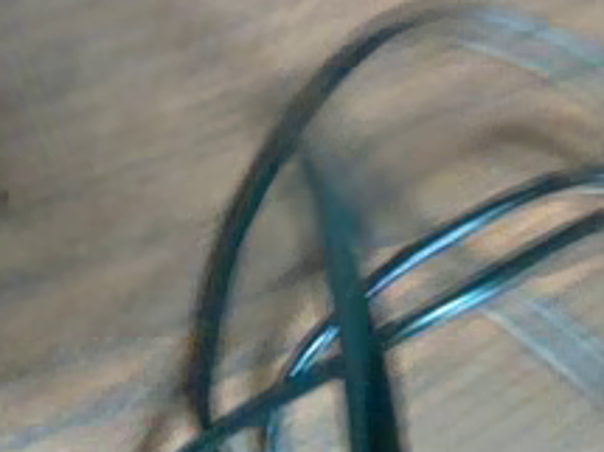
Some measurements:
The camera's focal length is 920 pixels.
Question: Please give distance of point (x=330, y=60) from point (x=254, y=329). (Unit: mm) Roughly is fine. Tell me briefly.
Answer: The segment joining point (x=330, y=60) and point (x=254, y=329) has a length of 68 mm.

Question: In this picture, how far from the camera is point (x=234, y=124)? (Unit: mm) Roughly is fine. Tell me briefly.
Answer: Seen from the camera, point (x=234, y=124) lies at a depth of 212 mm.

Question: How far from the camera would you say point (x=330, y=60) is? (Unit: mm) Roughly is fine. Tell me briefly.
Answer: Looking through the camera, point (x=330, y=60) is about 223 mm away.

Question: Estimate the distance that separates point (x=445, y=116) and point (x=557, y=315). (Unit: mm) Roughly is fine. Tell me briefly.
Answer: distance from point (x=445, y=116) to point (x=557, y=315) is roughly 58 mm

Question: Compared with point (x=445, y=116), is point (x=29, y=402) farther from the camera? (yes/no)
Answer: no

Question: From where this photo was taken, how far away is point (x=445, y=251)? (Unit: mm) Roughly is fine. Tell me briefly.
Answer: In this image, the depth of point (x=445, y=251) is roughly 222 mm.

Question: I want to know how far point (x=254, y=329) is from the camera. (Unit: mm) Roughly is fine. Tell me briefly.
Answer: From the lens, point (x=254, y=329) is about 204 mm away.

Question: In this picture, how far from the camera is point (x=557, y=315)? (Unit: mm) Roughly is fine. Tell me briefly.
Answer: Measured from the camera, point (x=557, y=315) is 228 mm away.

